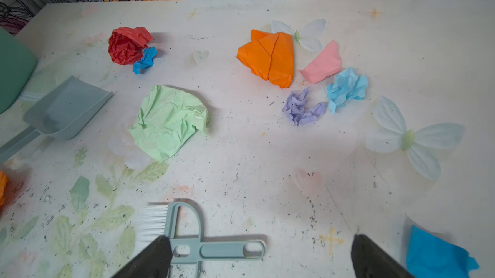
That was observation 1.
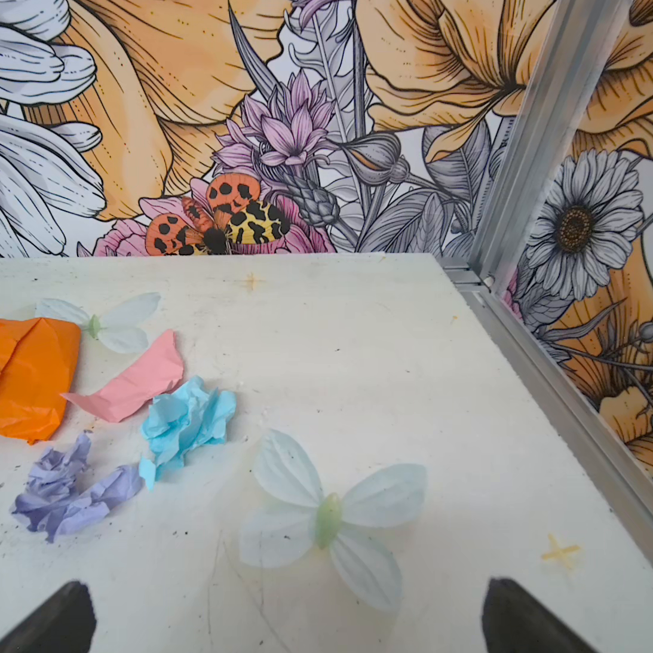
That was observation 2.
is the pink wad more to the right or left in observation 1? Right
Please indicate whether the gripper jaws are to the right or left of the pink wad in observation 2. Right
